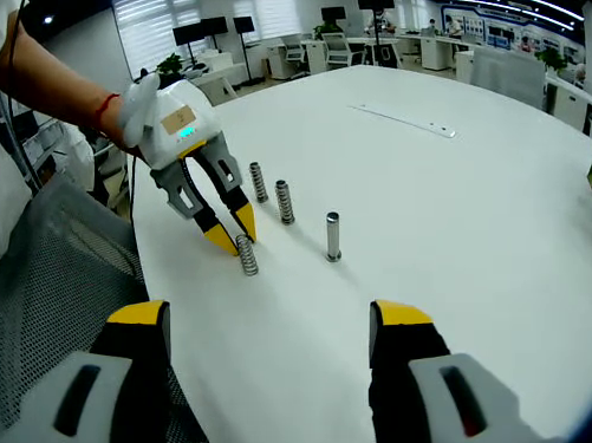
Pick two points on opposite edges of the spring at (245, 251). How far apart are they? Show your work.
True span ≈ 4.7 cm
Opposite edges: (240, 234), (253, 276)
Apparent span = √((253 − 240)² + (276 − 234)²) = 44 px
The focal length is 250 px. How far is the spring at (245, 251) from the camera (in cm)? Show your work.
Distance from the camera = focal length × true span ÷ apparent span = 250 × 4.7 ÷ 44 = 26.7 cm
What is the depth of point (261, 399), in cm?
14.4
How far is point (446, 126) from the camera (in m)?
0.444
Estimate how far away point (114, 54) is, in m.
3.354
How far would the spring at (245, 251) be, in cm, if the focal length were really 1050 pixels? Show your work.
Distance from the camera = focal length × true span ÷ apparent span = 1050 × 4.7 ÷ 44 = 112.2 cm
